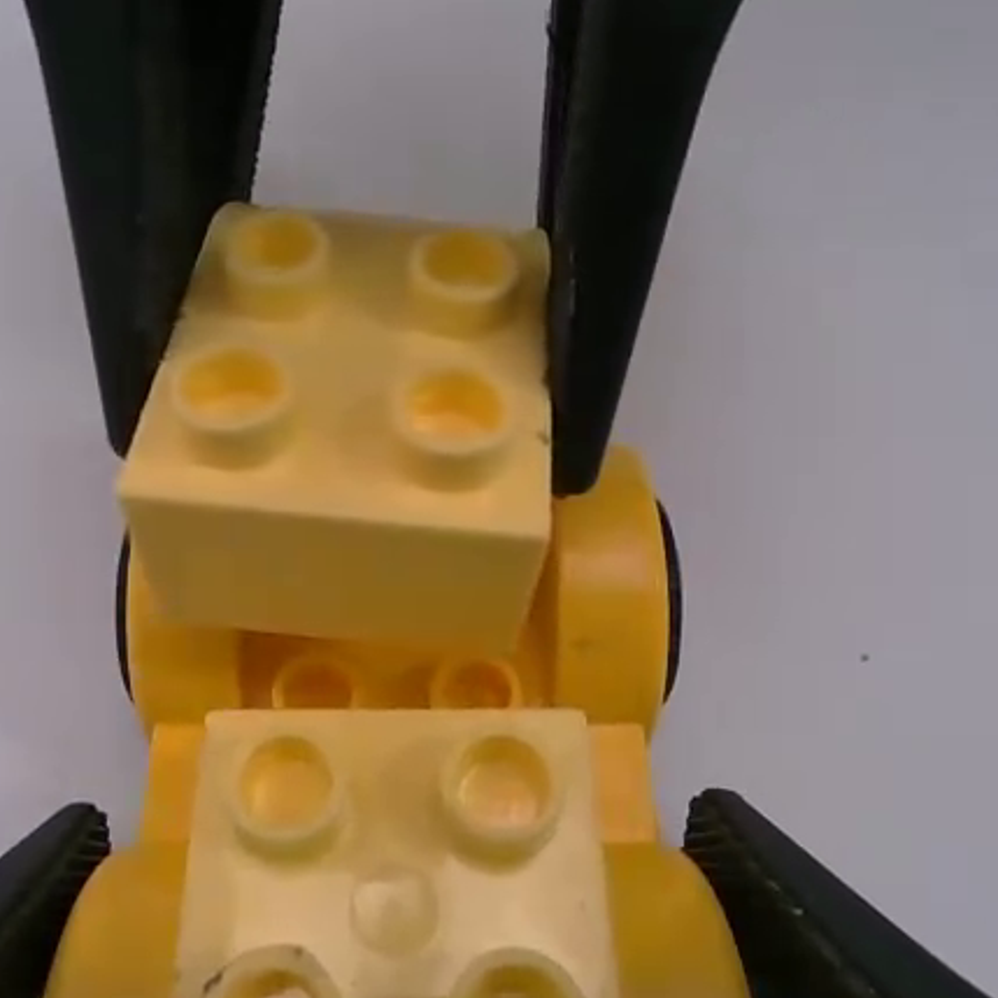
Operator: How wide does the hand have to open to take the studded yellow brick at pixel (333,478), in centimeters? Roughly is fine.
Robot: 3 centimeters
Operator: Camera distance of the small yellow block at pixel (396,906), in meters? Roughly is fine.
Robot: 0.07 meters
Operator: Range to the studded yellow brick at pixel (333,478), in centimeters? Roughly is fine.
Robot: 7 centimeters
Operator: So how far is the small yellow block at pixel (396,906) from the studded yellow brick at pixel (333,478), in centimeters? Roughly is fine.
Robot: 3 centimeters
